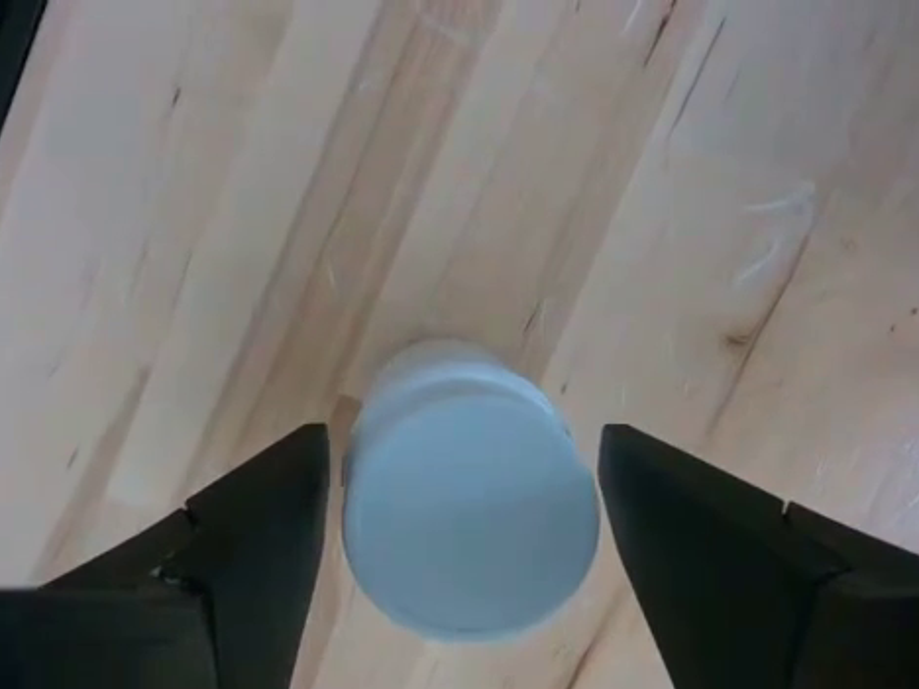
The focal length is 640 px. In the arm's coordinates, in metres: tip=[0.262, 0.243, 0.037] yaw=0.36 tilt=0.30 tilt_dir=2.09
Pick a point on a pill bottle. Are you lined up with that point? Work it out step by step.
Pill bottle: at (470, 489)
Where the gripper would land: (478, 458)
Gap right in the picture: about -0.002 m
Gap up in the picture: about 0.002 m
Picture right, in the arm's axes = (cos(yaw), sin(yaw)) = (cos(0.36), sin(0.36)) = (0.936, 0.352)
Picture up, in the arm's axes = (-sin(yaw), cos(yaw)) = (-0.352, 0.936)
Move = gap right * picture right + gap up * picture up = -0.002 * (0.936, 0.352) + 0.002 * (-0.352, 0.936) = (-0.003, 0.001) m
Target = tip + move = (0.262, 0.243) + (-0.003, 0.001) = (0.259, 0.244) m
Length of the move = sqrt((-0.003)^2 + 0.001^2) = 0.003 m
Lined up (within 0.02 m)? 0.003 < 0.02, so yes
